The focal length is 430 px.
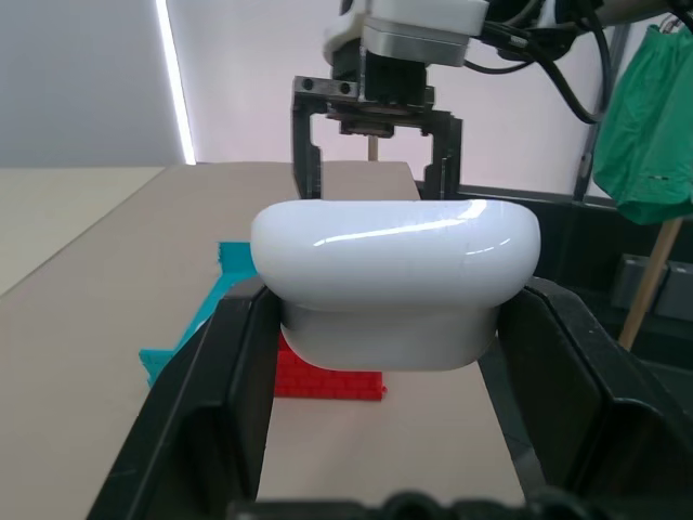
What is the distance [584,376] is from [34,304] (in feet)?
1.37

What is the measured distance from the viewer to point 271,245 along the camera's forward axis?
78 mm

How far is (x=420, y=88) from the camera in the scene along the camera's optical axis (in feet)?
0.65

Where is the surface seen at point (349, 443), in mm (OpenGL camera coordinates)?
(2, -97, -228)

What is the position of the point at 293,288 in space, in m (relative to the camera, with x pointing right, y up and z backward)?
(-0.010, -0.005, -0.079)

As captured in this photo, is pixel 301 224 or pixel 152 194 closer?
pixel 301 224

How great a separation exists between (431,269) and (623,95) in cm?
109.6

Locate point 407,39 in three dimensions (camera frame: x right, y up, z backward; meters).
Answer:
(0.024, 0.087, -0.165)

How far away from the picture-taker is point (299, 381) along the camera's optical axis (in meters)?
0.25

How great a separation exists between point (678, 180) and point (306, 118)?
0.90 m

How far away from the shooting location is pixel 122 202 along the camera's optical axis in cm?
57.2

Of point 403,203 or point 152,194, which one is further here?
point 152,194

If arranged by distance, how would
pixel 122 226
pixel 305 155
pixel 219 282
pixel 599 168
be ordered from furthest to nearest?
pixel 599 168 > pixel 122 226 > pixel 219 282 > pixel 305 155

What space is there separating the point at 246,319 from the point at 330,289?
1.6cm

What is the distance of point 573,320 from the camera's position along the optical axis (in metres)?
0.07

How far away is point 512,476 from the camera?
0.21 m

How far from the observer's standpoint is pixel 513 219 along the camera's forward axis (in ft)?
0.26

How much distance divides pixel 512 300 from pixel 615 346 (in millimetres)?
23

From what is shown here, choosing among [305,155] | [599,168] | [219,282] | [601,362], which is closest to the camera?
[601,362]

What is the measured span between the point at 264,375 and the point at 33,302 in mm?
371

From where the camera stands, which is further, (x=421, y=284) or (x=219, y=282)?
(x=219, y=282)

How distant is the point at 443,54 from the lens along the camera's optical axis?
169 millimetres

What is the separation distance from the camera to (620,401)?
5.8cm
